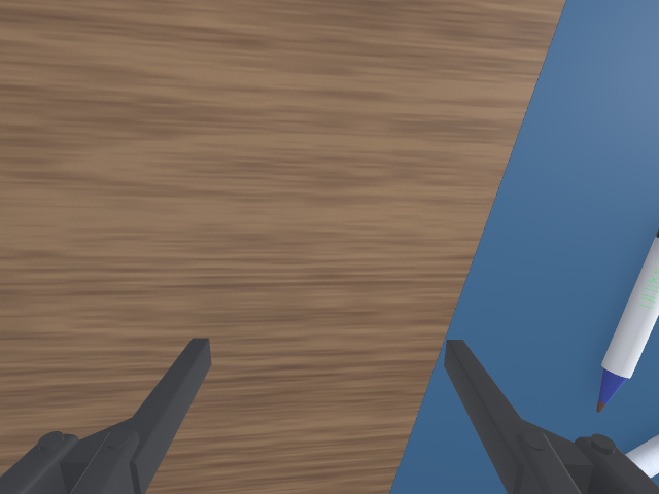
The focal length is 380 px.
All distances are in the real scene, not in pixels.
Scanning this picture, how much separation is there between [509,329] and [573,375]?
4.4 cm

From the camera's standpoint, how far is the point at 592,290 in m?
0.17

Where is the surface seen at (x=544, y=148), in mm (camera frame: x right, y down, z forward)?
(86, -39, 152)

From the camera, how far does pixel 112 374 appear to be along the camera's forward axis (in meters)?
0.15

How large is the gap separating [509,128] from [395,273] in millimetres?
72

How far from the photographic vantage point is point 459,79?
14.2 cm

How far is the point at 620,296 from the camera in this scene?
0.569ft

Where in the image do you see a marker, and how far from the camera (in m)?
(632, 328), 0.167 m

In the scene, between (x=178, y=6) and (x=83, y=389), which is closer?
(x=178, y=6)

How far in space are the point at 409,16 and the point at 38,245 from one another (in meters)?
0.15

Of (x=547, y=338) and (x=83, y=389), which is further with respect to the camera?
(x=547, y=338)

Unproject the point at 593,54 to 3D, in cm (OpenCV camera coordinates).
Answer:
(10.1, -7.4, 14.6)

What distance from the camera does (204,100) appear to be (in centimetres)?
13.2

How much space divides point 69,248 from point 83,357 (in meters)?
0.04

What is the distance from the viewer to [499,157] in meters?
0.15

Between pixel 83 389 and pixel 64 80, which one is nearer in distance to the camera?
pixel 64 80

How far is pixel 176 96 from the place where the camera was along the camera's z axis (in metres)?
0.13

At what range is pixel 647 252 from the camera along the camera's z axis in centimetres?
17.0
